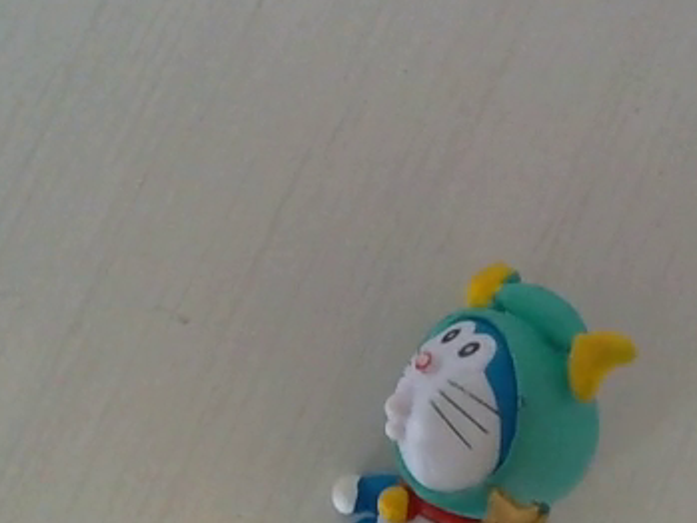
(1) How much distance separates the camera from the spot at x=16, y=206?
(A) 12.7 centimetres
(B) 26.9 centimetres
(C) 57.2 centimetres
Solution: A
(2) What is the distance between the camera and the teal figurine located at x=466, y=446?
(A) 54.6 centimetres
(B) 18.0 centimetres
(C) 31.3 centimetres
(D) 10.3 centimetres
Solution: D
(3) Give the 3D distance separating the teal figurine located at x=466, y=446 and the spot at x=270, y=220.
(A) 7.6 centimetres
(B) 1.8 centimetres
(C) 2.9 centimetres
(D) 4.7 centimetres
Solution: D
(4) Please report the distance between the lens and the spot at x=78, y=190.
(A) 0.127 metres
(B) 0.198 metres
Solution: A
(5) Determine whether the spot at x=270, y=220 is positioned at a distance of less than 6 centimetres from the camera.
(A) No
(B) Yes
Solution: A
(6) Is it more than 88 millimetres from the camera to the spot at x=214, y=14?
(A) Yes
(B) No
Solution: A
